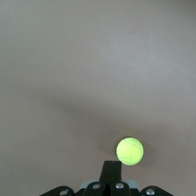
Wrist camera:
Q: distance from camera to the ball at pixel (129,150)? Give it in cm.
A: In camera coordinates, the ball at pixel (129,150) has a depth of 43.9 cm.
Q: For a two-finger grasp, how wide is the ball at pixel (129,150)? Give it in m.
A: The ball at pixel (129,150) measures 0.066 m across.
